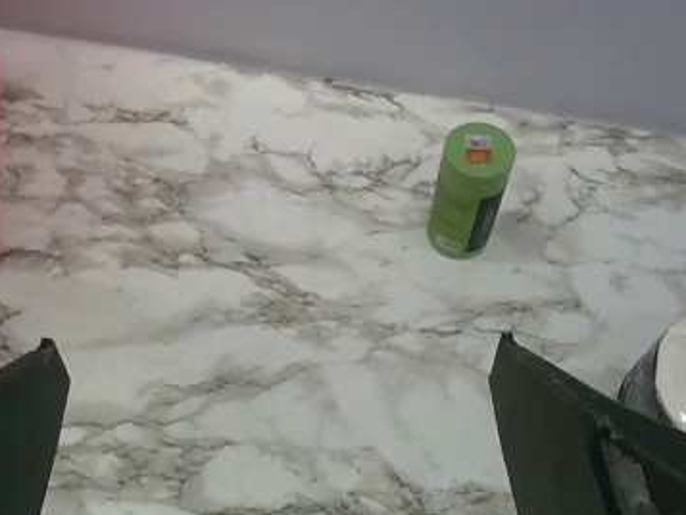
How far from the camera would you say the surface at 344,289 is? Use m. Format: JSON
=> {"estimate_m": 0.590}
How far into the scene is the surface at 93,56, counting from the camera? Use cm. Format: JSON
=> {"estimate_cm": 71.8}
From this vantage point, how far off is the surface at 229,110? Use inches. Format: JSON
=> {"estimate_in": 27.0}
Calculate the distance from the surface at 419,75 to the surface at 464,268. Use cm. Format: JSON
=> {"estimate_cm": 19.3}
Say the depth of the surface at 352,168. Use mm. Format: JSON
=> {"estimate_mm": 652}
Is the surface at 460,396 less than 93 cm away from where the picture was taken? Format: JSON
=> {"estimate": true}
